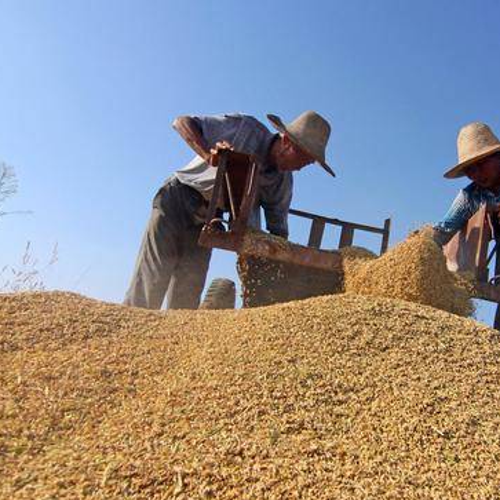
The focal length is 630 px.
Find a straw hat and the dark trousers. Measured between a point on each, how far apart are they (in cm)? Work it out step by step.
Straw hat: pixel (477, 146), depth ≈ 306.8 cm
Dark trousers: pixel (171, 252), depth ≈ 333.3 cm
Gap across the image ≈ 162.3 cm
Depth gap = 333.3 − 306.8 = 26.5 cm
Total distance = √(gap across the image² + depth gap²) = √(162.3² + 26.5²) = 164.4 cm
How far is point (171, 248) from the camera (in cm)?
333.1
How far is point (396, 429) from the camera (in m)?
1.634
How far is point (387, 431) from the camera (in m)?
1.622
